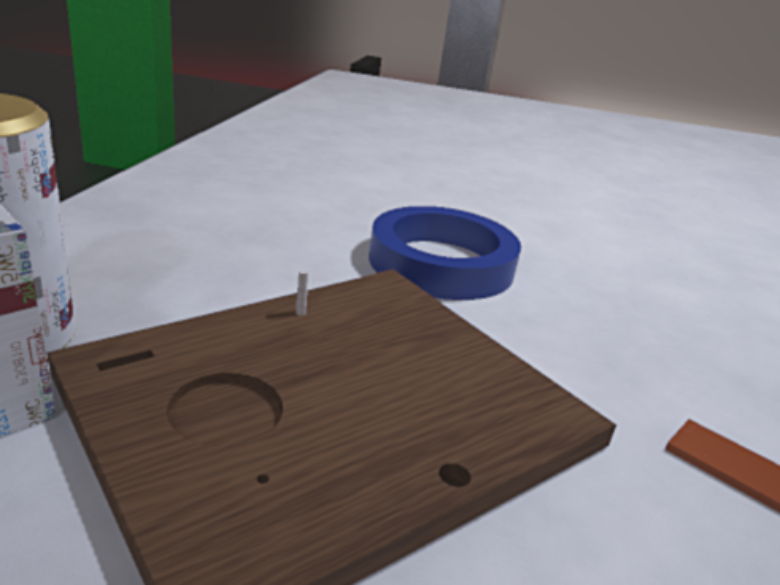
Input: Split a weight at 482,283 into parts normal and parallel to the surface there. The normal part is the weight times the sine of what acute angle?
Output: 0 deg
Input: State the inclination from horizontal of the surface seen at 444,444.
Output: 0 deg
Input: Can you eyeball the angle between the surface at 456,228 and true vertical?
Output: 0 deg
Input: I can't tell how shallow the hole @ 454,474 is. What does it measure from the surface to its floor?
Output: 1 centimeter
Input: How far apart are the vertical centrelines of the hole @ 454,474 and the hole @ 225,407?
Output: 10 centimeters
